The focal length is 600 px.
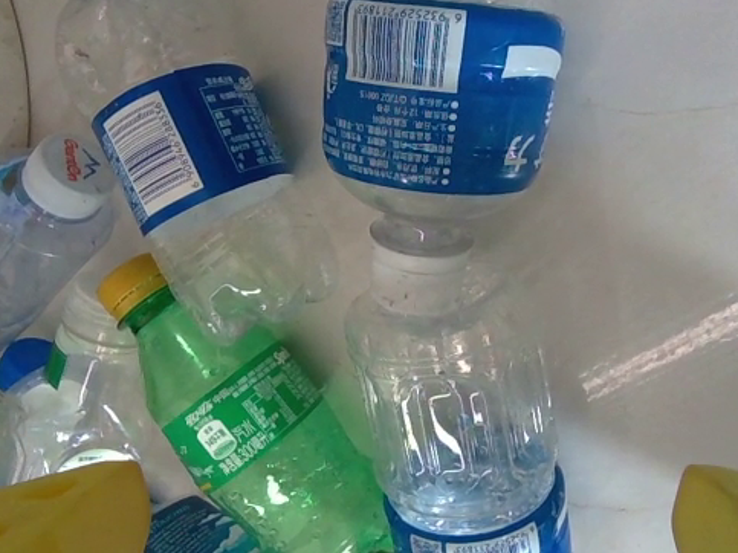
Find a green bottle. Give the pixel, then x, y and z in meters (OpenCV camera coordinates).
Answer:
(260, 446), at (-0.040, 0.063, 0.225)

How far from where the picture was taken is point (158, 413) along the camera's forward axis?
0.767 ft

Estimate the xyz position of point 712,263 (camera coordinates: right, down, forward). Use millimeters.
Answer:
(108, -4, 182)

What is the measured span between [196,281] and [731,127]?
0.559 feet

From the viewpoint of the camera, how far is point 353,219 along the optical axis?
0.23 metres

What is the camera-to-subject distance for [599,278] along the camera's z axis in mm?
200

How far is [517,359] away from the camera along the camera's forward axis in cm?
18.5

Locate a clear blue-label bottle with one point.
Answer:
(459, 462)

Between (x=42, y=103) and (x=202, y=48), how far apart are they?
0.12 metres

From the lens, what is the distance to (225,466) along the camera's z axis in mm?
225

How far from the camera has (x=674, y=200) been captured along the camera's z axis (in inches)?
7.13

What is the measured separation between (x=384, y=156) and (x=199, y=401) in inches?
4.94

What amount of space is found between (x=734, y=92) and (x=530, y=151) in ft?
0.22

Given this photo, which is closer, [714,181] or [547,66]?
[547,66]

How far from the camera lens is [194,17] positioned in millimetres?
210

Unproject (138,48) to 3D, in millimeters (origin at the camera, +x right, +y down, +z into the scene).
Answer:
(-73, -72, 194)

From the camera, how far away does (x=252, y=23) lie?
22.3 cm

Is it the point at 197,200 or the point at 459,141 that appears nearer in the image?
the point at 459,141

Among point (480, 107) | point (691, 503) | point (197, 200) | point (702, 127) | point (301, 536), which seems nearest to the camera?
point (691, 503)
